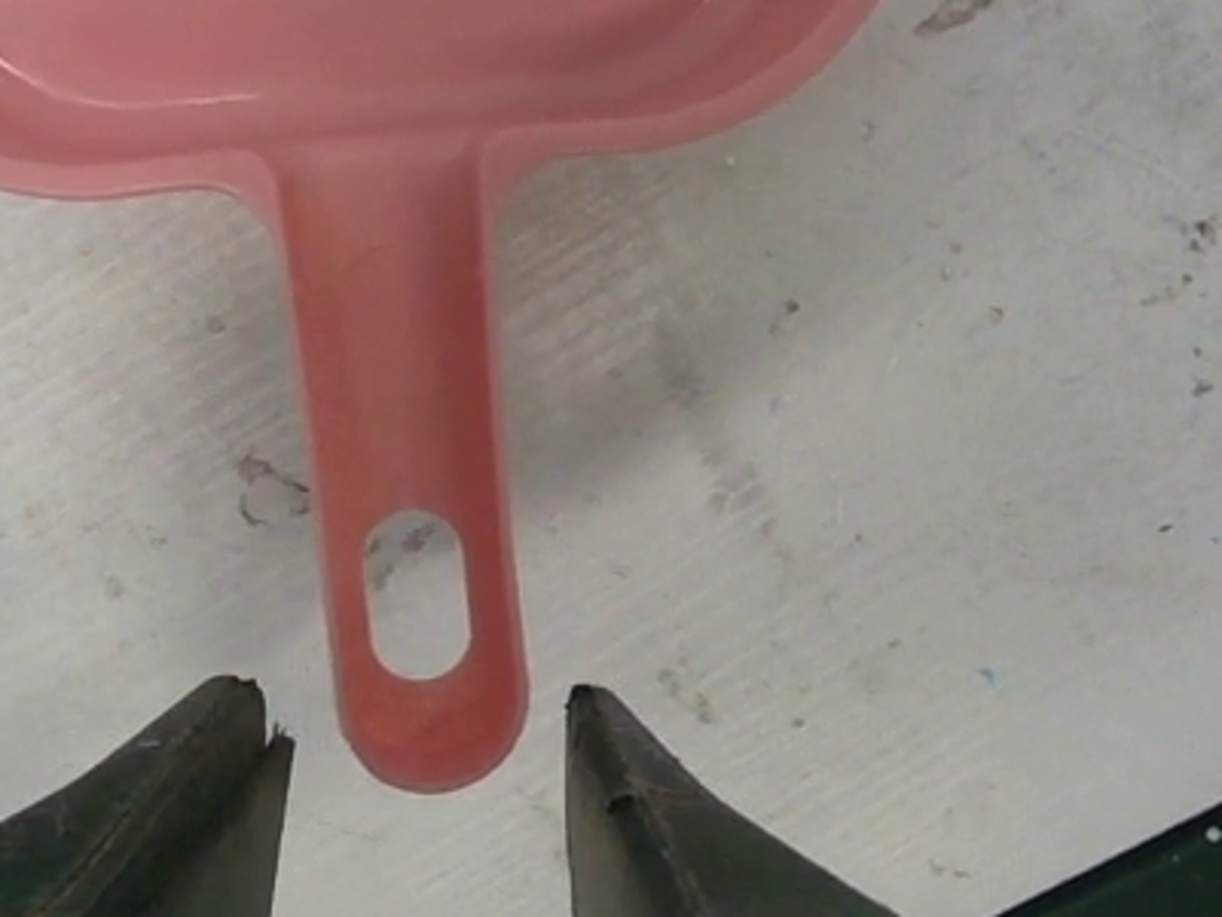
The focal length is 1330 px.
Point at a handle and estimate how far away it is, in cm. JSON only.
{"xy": [380, 212], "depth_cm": 15.6}
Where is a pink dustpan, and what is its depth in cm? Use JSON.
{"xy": [316, 7], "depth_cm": 18.0}
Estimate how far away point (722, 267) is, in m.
0.20
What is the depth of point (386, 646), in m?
0.22
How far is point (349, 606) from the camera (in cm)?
17.3
